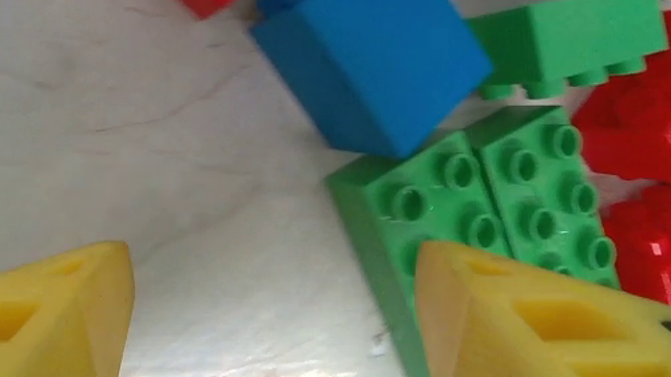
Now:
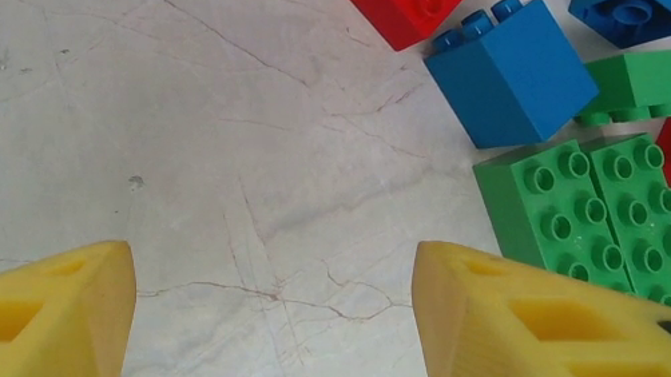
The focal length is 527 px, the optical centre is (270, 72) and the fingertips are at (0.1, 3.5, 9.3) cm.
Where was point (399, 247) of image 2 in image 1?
[212, 309]
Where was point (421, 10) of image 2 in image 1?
out of view
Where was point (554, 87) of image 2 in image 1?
[423, 71]
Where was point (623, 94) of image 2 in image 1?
[527, 63]
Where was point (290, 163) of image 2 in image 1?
[26, 216]
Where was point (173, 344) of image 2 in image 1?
out of view
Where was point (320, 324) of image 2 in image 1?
out of view
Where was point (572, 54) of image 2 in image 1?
[451, 13]
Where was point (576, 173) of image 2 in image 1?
[458, 184]
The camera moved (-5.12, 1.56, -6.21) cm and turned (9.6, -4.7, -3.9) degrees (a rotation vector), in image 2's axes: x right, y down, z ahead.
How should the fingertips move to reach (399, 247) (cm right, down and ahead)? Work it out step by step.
In image 1: (212, 309)
Lens distortion: small
Without the rotation = (212, 309) rotated by (-9.6, 4.7, 3.9) degrees = (231, 419)
Parallax in y = 419 - 247 = 172 px
Pixels from centre = 419 - 72 = 347 px
Depth = (focal length × move down - pixels from centre × move ahead) / parallax = (527 × 1.56 - 347 × (-6.21)) / 172 = (822.12 - (-2154.87)) / 172 = 2976.99 / 172 = 17.3 cm
Right of the camera = (x - centre x) × depth / focal length = (399 - 270) × 17.3 / 527 = 4.2 cm
Down from the camera = (y - centre y) × depth / focal length = (247 - 72) × 17.3 / 527 = 5.7 cm
From the fingertips = (right, down, depth) - fingertips = (4.2, 5.7, 17.3) - (0.1, 3.5, 9.3) = (4.1, 2.2, 8.0) cm
If I closed now, would that point be between the fingertips? no
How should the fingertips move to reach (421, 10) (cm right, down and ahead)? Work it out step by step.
In image 1: out of view, so can't triangulate
Depth ≈ 16.9 cm
Right of the camera = (x - centre x) × depth / focal length = (421 - 270) × 16.9 / 527 = 4.8 cm
Down from the camera = (y - centre y) × depth / focal length = (10 - 72) × 16.9 / 527 = -2.0 cm
From the fingertips = (right, down, depth) - fingertips = (4.8, -2.0, 16.9) - (0.1, 3.5, 9.3) = (4.7, -5.5, 7.6) cm
If I closed now, would that point be between the fingertips? no
